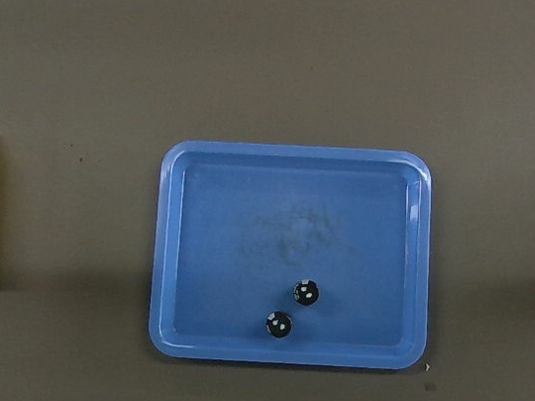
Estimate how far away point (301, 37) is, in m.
0.884
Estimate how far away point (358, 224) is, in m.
0.850
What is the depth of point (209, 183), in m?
0.862
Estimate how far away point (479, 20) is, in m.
0.885
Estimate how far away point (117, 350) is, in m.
0.840
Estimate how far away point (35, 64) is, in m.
0.879
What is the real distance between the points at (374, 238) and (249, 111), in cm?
23.0
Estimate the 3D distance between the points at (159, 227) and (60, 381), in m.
0.226
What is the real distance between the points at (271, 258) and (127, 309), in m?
0.190
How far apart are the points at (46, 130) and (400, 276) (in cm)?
49.1
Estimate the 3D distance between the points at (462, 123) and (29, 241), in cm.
56.8
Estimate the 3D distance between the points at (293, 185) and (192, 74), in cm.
19.6
